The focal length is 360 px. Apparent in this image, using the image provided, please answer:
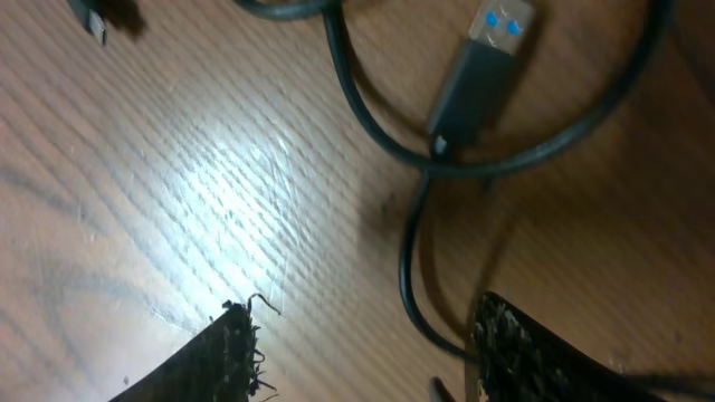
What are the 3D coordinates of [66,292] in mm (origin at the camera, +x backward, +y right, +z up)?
(-164, -132, -42)

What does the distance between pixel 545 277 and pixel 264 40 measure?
13.2 cm

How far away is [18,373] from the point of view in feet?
0.589

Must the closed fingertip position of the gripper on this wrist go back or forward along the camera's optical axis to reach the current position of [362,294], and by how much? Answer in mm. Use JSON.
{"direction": "forward", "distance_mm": 48}

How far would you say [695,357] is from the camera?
0.129 m

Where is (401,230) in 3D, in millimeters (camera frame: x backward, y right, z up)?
(-135, 18, -12)

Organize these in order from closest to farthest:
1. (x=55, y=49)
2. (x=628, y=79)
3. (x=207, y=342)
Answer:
1. (x=207, y=342)
2. (x=628, y=79)
3. (x=55, y=49)

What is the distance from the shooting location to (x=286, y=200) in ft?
0.457

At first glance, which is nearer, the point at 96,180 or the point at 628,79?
the point at 628,79

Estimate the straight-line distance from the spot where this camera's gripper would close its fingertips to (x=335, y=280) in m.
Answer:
0.049

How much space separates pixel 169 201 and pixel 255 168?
1.59 inches

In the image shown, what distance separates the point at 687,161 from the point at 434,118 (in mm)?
82

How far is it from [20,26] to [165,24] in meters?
0.061

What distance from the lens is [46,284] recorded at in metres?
0.165

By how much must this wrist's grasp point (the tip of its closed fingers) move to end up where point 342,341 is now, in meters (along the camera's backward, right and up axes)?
(-0.054, -0.005, -0.023)

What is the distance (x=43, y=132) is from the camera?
14.8 centimetres

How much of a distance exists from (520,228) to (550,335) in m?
0.064

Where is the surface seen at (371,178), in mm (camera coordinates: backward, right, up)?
(-132, 6, 8)

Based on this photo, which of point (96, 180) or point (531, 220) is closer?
point (531, 220)

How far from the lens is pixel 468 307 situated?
5.43 inches

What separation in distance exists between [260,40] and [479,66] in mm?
76

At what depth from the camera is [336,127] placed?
0.130 m

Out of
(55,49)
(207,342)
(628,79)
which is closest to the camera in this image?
(207,342)

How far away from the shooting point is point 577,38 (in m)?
0.113

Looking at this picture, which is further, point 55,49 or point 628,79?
point 55,49

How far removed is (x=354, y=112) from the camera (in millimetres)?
126

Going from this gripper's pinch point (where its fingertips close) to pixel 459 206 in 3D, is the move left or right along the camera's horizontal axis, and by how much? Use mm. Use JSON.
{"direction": "right", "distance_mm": 38}
